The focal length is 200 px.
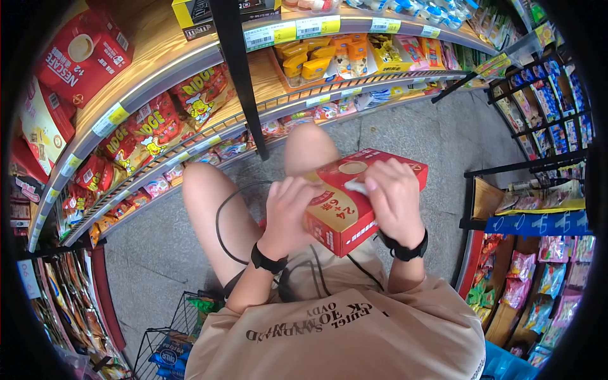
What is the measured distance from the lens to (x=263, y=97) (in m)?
0.513

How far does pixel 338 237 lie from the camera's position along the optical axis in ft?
0.716

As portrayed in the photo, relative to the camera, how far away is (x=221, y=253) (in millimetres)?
353

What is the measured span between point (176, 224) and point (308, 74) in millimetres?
860

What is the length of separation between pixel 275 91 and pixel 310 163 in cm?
27.1

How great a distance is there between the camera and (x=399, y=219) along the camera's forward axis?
0.223 m

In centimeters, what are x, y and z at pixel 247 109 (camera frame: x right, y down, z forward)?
(-12.1, -16.4, 37.3)

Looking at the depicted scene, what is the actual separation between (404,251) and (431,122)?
1.189m

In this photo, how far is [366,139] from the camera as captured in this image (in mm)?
948

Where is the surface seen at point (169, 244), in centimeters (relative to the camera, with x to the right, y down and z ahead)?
(-67.5, 28.2, 76.5)

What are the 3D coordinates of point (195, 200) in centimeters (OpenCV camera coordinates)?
(-22.5, 2.6, 35.3)

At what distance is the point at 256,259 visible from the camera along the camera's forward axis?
29.4cm

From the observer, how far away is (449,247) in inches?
40.35

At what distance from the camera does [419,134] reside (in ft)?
3.360

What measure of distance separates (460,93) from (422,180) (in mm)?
1703

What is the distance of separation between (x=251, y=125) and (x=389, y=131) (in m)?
0.828

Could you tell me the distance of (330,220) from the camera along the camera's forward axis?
0.755 feet
